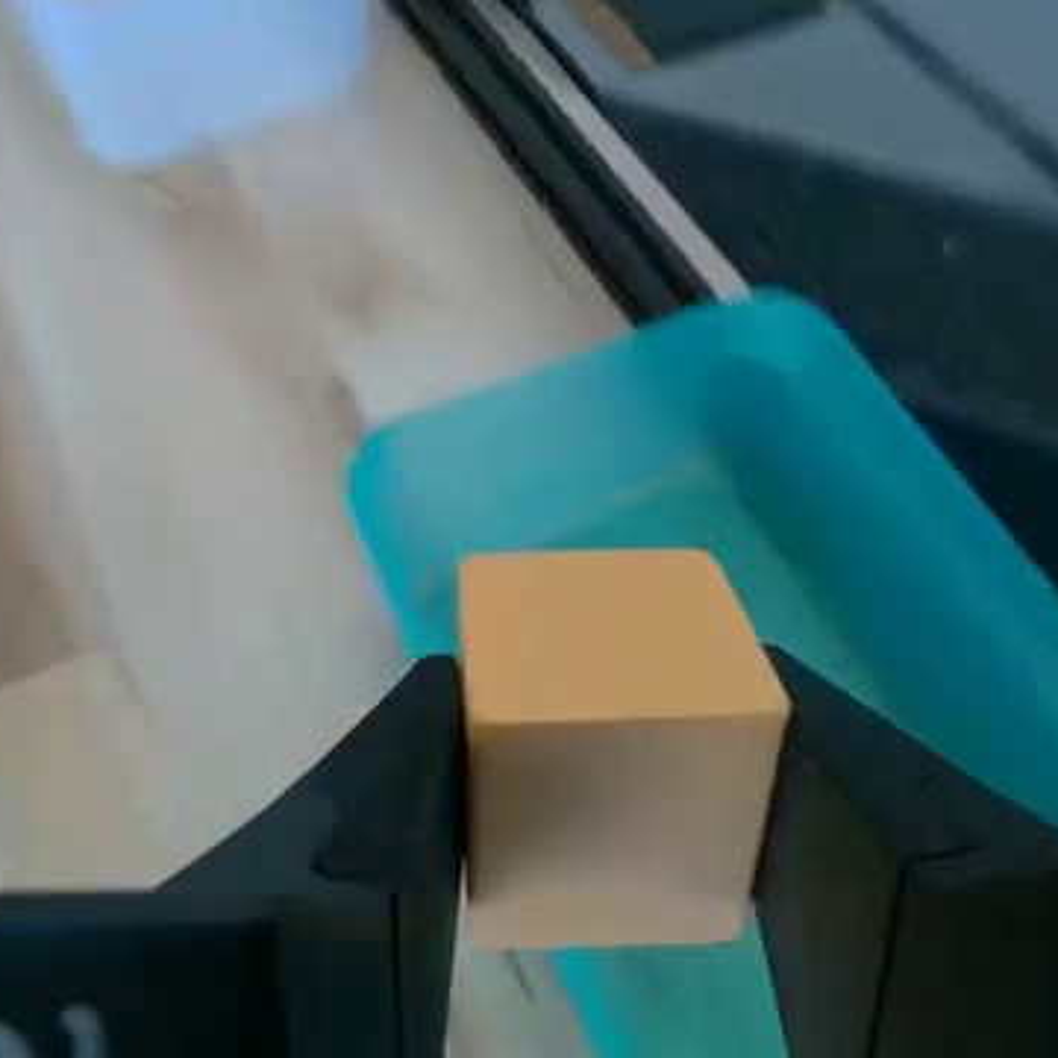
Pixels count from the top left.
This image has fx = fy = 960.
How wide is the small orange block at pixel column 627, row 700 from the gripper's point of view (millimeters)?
27
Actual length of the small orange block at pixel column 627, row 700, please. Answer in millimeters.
39
